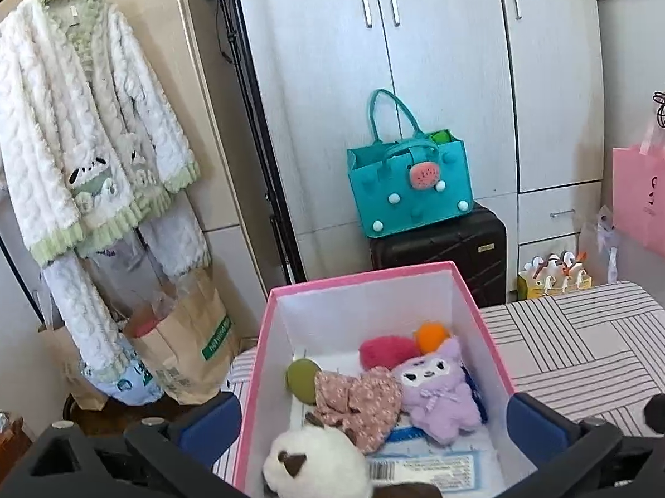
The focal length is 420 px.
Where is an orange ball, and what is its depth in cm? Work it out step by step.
Position in the image: (432, 336)
Endpoints: (418, 347), (442, 324)
Span in pixels = sqrt((442 - 418)**2 + (347 - 324)**2) = 33 px
True span ~ 3.8 cm
Distance from the camera = focal length * true span / span in pixels = 420 * 3.8 / 33 = 48.4 cm
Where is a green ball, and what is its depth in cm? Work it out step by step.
Position in the image: (302, 381)
Endpoints: (298, 400), (305, 357)
Span in pixels = sqrt((305 - 298)**2 + (400 - 357)**2) = 44 px
True span ~ 4.7 cm
Distance from the camera = focal length * true span / span in pixels = 420 * 4.7 / 44 = 44.9 cm
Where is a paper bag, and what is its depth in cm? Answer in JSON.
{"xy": [189, 357], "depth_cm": 108.0}
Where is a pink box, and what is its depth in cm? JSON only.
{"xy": [471, 302], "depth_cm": 39.0}
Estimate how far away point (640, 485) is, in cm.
6.0
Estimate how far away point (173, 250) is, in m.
1.162
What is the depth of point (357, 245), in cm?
124.9
